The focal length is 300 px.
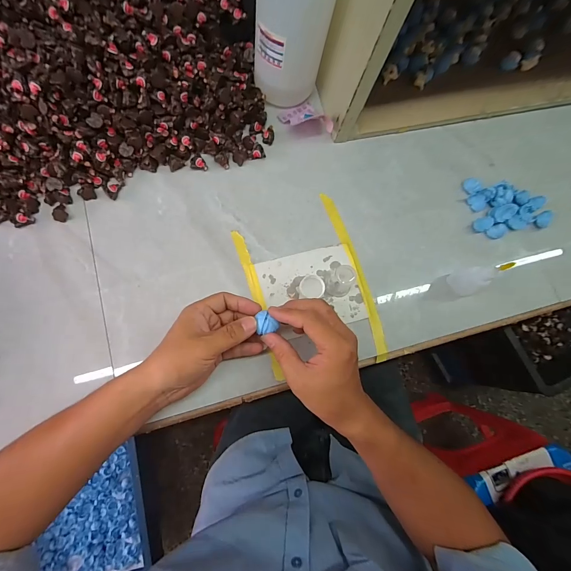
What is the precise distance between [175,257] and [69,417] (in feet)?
0.695

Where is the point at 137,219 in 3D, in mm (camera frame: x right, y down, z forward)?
(-204, -90, 398)

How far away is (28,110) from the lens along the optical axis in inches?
14.11

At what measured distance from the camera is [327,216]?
0.434 meters

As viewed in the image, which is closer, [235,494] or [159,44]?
[159,44]

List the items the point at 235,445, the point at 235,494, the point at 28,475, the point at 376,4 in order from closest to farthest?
1. the point at 28,475
2. the point at 376,4
3. the point at 235,494
4. the point at 235,445

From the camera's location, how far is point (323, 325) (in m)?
0.298

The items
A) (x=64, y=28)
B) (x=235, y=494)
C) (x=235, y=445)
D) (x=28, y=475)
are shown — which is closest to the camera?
(x=28, y=475)

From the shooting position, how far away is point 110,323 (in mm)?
362

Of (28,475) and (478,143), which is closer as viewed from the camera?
(28,475)

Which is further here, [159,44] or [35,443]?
[159,44]

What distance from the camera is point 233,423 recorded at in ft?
1.864

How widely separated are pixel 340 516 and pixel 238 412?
0.804 feet

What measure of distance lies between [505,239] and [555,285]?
93 mm

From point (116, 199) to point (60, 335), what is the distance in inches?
7.51

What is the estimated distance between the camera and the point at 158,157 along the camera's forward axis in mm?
404

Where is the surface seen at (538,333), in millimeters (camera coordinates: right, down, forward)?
(657, 128, 841)

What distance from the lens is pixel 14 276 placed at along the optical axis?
0.358m

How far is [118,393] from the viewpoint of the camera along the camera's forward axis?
0.283 meters

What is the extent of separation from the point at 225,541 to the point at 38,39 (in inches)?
25.14

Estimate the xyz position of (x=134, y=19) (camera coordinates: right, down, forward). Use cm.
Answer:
(-18.9, -32.9, 36.7)

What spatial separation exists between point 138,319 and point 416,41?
575 mm

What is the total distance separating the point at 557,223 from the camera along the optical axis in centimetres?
49.7
